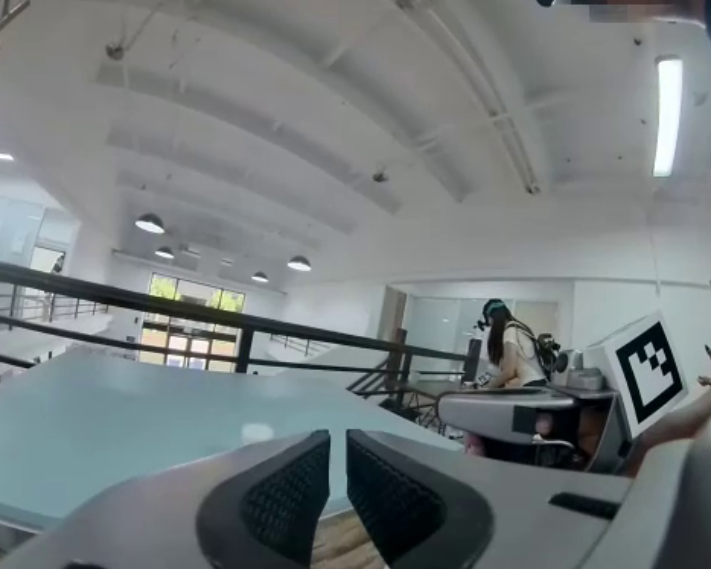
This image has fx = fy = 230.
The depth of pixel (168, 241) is 5122 millimetres.
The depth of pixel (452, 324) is 4984 millimetres.
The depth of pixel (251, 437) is 431 millimetres.
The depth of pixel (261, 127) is 3068 millimetres.
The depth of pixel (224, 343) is 6051 millimetres.
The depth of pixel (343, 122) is 2941 millimetres.
